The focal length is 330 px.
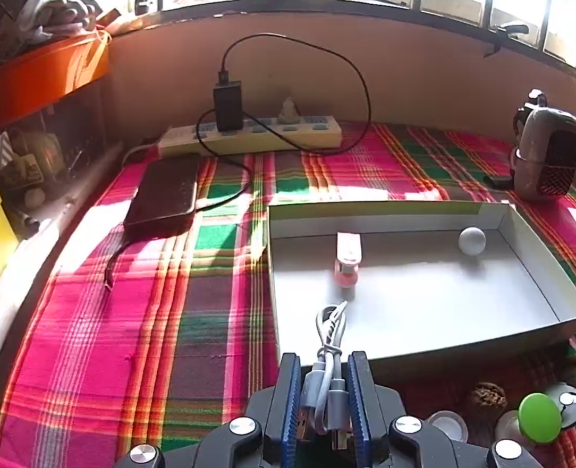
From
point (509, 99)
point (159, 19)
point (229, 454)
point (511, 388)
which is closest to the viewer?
point (229, 454)

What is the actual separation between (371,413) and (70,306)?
0.263 metres

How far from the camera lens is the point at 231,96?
41.4 cm

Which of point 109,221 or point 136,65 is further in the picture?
point 136,65

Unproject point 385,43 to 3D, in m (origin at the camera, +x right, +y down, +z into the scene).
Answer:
(0.149, -0.321, 0.459)

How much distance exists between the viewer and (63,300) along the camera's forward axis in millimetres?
237

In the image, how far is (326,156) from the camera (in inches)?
16.67

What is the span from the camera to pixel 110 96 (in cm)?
47.7

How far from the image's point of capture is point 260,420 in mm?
76

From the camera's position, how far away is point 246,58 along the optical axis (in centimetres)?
47.8

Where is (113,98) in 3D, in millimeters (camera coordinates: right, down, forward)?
(-307, -246, 483)

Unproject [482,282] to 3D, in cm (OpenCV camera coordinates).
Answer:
(16.4, 3.7, 24.0)

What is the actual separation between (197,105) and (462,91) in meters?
0.467

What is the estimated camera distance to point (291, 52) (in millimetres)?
474

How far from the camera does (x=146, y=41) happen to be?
17.33 inches

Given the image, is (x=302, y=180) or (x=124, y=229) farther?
(x=302, y=180)

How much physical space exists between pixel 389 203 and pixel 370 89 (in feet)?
1.093

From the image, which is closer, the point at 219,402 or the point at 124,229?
the point at 219,402

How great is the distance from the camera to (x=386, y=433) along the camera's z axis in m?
0.066

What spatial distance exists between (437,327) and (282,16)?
487mm

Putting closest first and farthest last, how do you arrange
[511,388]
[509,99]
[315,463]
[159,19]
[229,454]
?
[229,454] → [315,463] → [511,388] → [159,19] → [509,99]

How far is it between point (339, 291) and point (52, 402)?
230mm

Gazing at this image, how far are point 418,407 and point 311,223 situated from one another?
170 millimetres
